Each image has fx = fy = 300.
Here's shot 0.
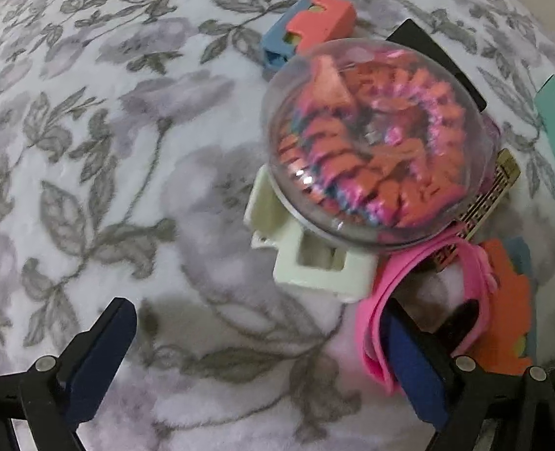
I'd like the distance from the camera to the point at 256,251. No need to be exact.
0.12 m
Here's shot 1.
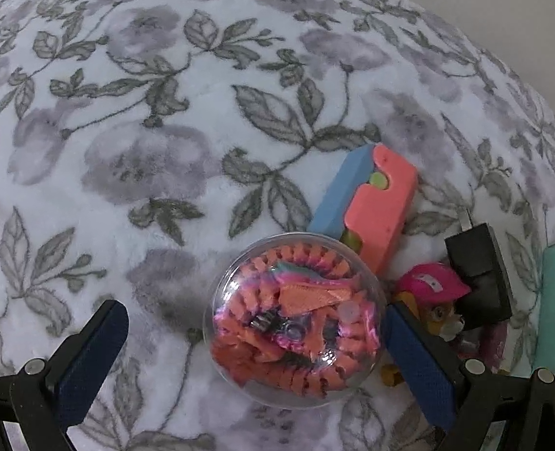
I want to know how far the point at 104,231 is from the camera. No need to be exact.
0.14 m
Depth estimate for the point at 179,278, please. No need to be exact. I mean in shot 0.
0.12 m
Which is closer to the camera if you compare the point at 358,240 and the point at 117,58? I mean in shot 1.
The point at 358,240
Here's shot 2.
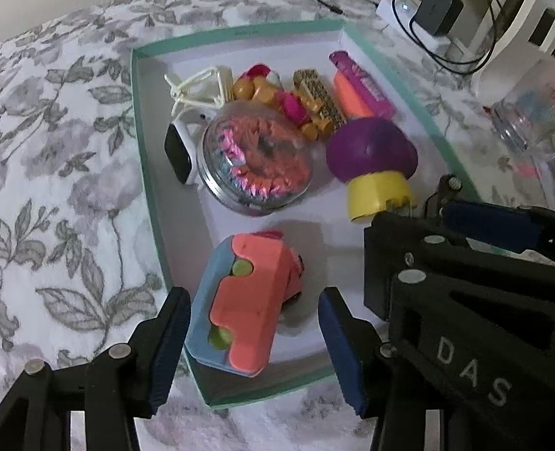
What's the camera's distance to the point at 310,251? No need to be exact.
0.19 m
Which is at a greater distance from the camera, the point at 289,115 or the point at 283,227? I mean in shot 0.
The point at 283,227
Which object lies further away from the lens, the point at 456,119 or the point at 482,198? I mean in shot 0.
The point at 482,198
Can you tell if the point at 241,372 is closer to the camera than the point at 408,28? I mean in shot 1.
Yes
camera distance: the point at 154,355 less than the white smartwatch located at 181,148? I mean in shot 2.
Yes
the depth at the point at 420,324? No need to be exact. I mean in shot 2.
0.06 m
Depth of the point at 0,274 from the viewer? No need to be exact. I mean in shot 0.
0.12 m
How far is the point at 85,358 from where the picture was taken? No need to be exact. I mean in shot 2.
0.15 m
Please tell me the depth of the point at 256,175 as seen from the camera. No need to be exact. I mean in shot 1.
0.16 m
